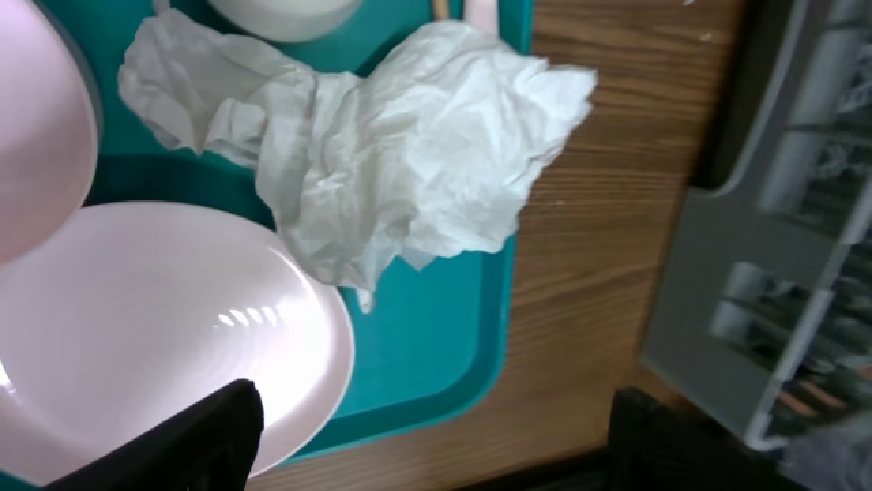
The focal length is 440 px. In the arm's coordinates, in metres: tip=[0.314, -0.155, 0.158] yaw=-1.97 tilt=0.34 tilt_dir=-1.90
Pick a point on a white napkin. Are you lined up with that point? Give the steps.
White napkin: pixel (398, 156)
Spot straight below the gripper: (348, 221)
Offset right in the picture ~ 0.024 m
Offset up in the picture ~ 0.026 m
Picture right, in the arm's axes = (cos(yaw), sin(yaw)) = (cos(-1.97), sin(-1.97)) = (-0.389, -0.921)
Picture up, in the arm's axes = (-sin(yaw), cos(yaw)) = (0.921, -0.389)
Move = offset right * picture right + offset up * picture up = 0.024 * (-0.389, -0.921) + 0.026 * (0.921, -0.389) = (0.015, -0.032) m
New position = tip + move = (0.314, -0.155) + (0.015, -0.032) = (0.329, -0.187) m
Distance to move = sqrt(0.015**2 + (-0.032)**2) = 0.035 m
Lined up (within 0.02 m)? 0.035 >= 0.02, so no
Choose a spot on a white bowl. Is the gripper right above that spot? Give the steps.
White bowl: pixel (161, 302)
Spot straight below the gripper: (348, 221)
Offset right in the picture ~ -0.092 m
Offset up in the picture ~ -0.054 m
Picture right, in the arm's axes = (cos(yaw), sin(yaw)) = (cos(-1.97), sin(-1.97)) = (-0.389, -0.921)
Picture up, in the arm's axes = (-sin(yaw), cos(yaw)) = (0.921, -0.389)
Move = offset right * picture right + offset up * picture up = -0.092 * (-0.389, -0.921) + (-0.054) * (0.921, -0.389) = (-0.014, 0.106) m
New position = tip + move = (0.314, -0.155) + (-0.014, 0.106) = (0.300, -0.049) m
Distance to move = sqrt((-0.014)**2 + 0.106**2) = 0.107 m
Lined up (within 0.02 m)? 0.107 >= 0.02, so no
